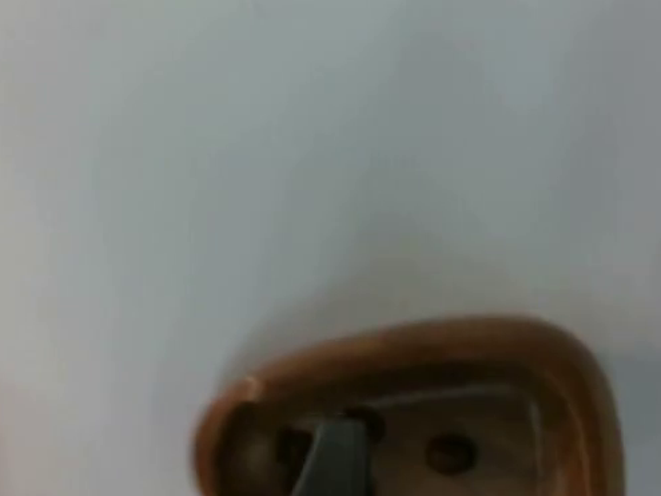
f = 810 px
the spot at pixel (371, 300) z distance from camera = 21.6 cm
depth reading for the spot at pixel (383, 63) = 22.1 cm
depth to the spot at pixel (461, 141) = 21.5 cm
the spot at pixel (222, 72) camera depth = 23.2 cm
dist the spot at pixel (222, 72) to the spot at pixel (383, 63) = 4.6 cm
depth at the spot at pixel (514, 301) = 20.8 cm
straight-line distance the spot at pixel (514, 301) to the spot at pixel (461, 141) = 4.4 cm
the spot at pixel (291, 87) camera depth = 22.7 cm
